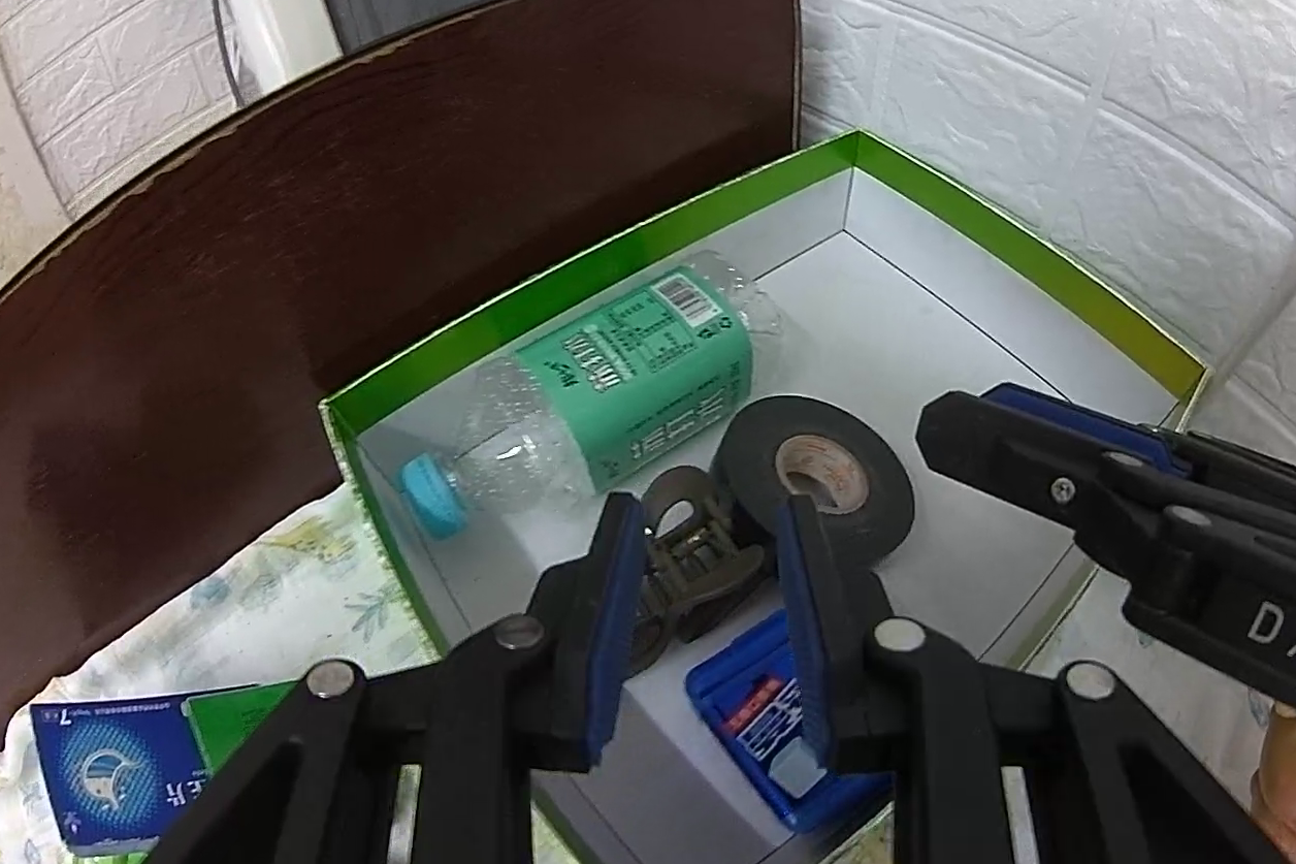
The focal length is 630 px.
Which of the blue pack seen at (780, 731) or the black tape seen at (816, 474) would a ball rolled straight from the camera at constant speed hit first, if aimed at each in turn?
the blue pack
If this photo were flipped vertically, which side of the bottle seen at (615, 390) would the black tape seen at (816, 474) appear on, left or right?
right
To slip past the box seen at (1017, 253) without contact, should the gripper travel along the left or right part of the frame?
left
